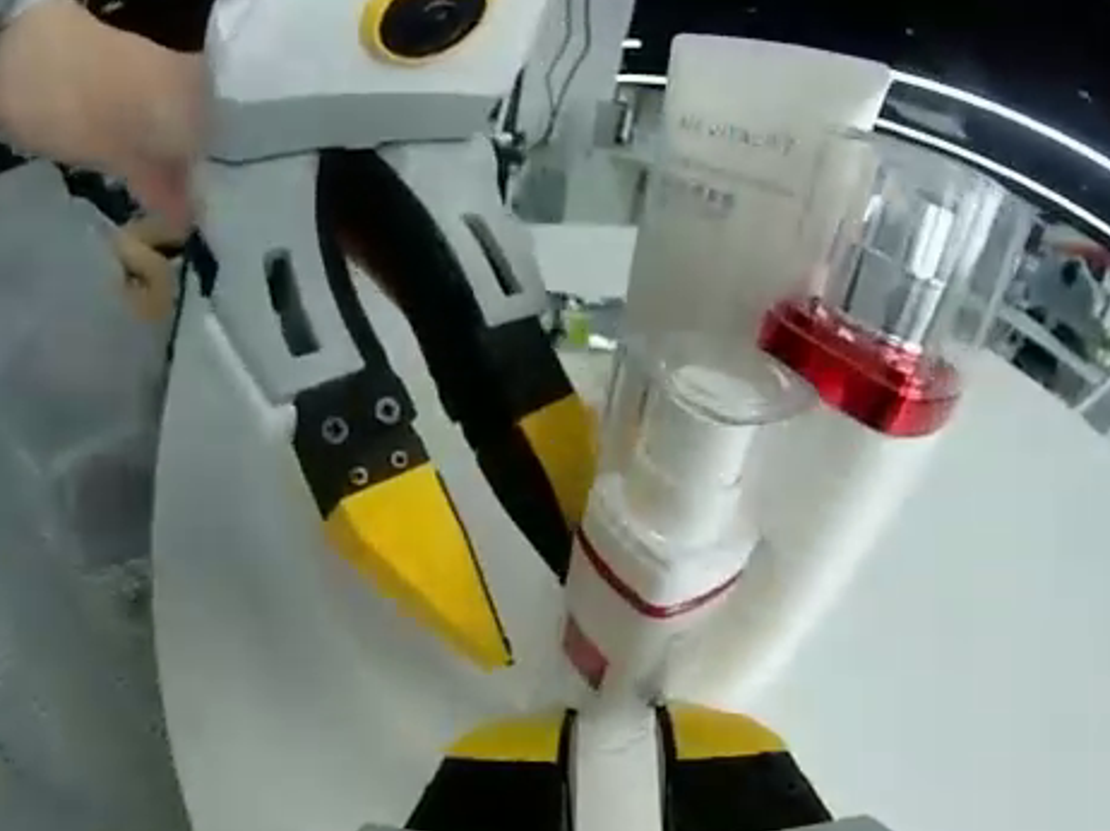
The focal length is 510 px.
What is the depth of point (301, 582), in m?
0.164
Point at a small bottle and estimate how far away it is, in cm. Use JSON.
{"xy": [666, 531], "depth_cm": 8.6}
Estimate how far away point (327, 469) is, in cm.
8.3
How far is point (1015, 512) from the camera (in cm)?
31.3
